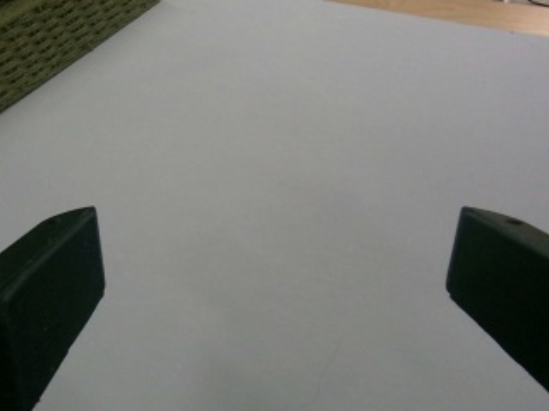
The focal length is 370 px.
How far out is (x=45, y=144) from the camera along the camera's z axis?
0.34 meters

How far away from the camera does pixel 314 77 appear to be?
363 mm

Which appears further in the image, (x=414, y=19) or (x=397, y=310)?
(x=414, y=19)

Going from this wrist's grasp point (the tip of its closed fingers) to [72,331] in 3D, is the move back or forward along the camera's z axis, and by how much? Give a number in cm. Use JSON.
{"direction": "back", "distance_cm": 3.6}

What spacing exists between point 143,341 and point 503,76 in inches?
14.20

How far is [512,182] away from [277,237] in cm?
16.7

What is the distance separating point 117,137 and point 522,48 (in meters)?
0.38

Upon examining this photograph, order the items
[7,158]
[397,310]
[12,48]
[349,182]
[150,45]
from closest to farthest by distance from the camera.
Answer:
[397,310]
[349,182]
[7,158]
[12,48]
[150,45]

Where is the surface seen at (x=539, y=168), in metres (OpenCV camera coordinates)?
(0.185, -0.026, 0.279)

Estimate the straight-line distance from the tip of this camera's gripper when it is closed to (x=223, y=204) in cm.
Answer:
16.9

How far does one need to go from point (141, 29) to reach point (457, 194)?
406 mm

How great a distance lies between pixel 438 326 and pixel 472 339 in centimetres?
1.7

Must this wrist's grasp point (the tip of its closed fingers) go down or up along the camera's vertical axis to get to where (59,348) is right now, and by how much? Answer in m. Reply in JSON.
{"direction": "down", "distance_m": 0.023}

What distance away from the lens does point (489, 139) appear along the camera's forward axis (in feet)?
0.98

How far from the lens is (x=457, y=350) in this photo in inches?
8.20

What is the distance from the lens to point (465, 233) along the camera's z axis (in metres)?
0.10

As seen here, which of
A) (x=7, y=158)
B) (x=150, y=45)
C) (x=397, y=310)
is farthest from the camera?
(x=150, y=45)

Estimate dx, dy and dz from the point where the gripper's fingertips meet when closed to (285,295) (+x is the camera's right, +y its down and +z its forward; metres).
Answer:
(0.008, 0.049, 0.119)

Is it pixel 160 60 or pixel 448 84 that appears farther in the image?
pixel 160 60

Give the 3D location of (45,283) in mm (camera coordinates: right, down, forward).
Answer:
(-43, 15, 67)

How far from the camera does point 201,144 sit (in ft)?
1.05

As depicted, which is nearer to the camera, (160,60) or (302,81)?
(302,81)

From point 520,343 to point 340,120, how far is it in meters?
0.26

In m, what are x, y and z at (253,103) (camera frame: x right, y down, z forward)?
(-0.021, -0.095, 0.347)

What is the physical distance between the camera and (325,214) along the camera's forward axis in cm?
26.6

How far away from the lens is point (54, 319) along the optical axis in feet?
0.23

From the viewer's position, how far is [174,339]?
0.22m
